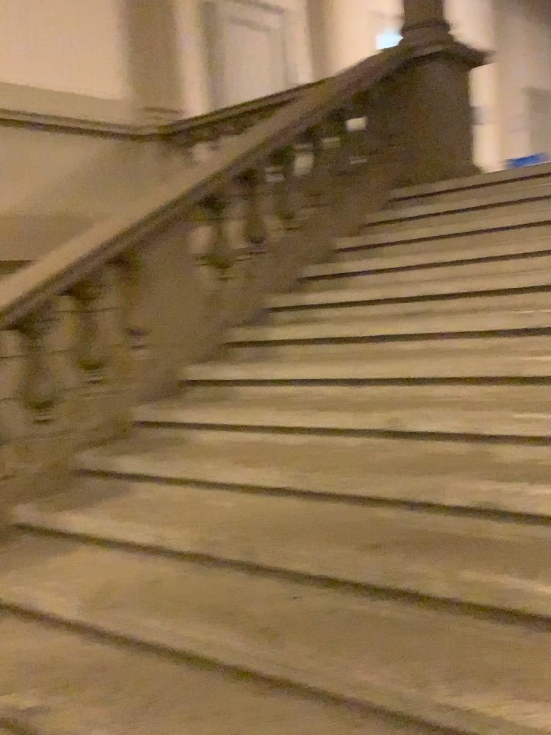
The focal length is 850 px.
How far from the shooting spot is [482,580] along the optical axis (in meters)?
2.17

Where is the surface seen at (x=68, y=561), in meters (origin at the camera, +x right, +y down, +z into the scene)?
(-0.72, 0.67, 2.94)

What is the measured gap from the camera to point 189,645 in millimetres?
2304

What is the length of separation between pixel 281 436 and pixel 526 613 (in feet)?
4.52

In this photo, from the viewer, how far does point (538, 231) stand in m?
3.98

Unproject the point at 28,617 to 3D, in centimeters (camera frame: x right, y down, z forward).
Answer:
(-80, 81, 274)

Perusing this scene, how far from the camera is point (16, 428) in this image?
3.63 meters

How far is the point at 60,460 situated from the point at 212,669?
1.62 metres

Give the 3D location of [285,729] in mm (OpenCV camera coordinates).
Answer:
(24, 866, 2010)

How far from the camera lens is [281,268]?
15.7ft

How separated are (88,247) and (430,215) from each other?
78.1 inches

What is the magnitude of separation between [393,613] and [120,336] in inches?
88.6

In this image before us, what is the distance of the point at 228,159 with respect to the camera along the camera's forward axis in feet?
15.2

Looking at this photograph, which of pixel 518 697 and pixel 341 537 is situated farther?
pixel 341 537

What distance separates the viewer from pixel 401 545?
2453mm

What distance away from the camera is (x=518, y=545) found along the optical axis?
228 cm

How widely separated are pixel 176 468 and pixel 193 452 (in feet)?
0.38

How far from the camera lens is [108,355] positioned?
398 centimetres

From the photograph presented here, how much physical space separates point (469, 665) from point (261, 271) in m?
3.13
